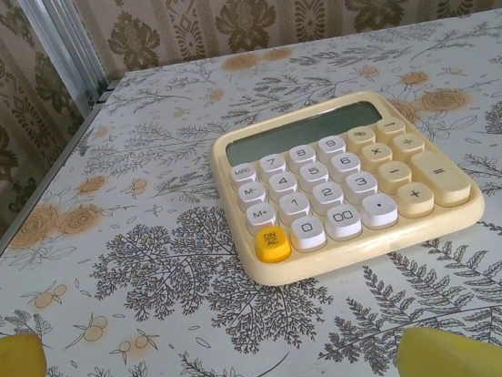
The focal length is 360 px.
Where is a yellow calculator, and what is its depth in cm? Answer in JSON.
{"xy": [333, 184], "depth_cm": 19.2}
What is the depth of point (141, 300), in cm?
20.0
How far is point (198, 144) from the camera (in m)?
0.293
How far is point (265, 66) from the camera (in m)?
0.360
